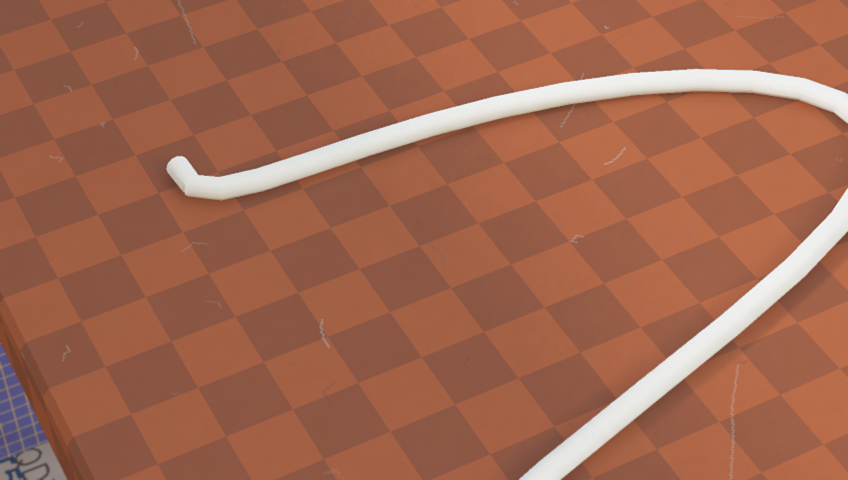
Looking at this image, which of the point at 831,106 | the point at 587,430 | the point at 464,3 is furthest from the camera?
the point at 464,3

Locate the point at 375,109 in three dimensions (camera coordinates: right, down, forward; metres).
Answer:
(-0.013, -0.036, 0.518)

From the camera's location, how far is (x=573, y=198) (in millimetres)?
490

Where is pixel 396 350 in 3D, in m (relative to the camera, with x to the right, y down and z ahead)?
(-0.007, 0.027, 0.454)

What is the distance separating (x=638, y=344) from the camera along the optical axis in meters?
0.453

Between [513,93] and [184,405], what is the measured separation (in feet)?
0.433

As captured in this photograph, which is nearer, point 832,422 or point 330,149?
point 832,422

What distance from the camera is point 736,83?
0.515 m

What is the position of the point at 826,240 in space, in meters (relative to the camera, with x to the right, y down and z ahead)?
(0.100, 0.000, 0.469)

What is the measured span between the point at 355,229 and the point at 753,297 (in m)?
0.103

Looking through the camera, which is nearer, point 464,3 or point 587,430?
point 587,430

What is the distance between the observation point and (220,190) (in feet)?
1.606

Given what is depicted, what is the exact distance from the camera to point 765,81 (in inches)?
20.22

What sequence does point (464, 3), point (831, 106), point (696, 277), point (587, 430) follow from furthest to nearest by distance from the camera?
point (464, 3)
point (831, 106)
point (696, 277)
point (587, 430)

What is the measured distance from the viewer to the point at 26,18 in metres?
0.552

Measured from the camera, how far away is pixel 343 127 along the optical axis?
513mm

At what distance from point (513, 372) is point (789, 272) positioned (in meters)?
0.073

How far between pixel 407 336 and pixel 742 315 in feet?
0.264

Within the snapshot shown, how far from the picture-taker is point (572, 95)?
0.513 meters

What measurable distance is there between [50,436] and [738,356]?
169mm

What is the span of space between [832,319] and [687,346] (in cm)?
3.9

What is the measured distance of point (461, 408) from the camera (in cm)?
44.1
